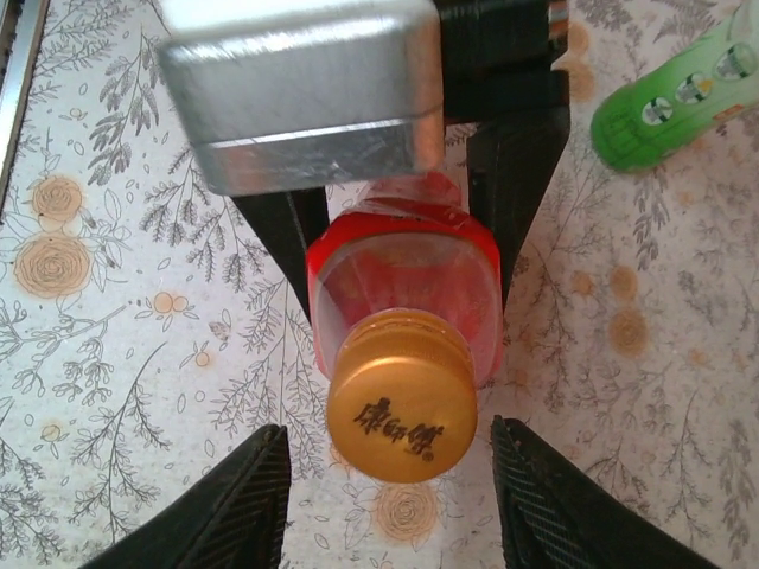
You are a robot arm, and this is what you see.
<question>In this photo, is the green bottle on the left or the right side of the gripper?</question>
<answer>Right</answer>
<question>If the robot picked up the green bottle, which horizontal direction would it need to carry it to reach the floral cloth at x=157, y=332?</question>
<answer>Left</answer>
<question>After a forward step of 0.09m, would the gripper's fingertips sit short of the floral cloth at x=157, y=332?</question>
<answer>Yes</answer>
